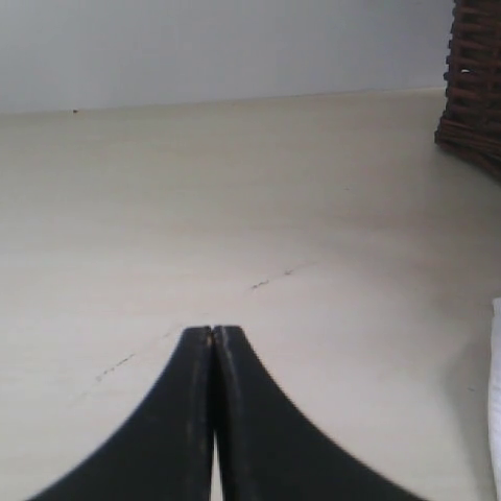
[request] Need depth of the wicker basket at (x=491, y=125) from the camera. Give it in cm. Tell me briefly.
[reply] Estimated at 44.2 centimetres.
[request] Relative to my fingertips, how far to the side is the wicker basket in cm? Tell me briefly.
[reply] Roughly 24.0 centimetres to the right for the wicker basket.
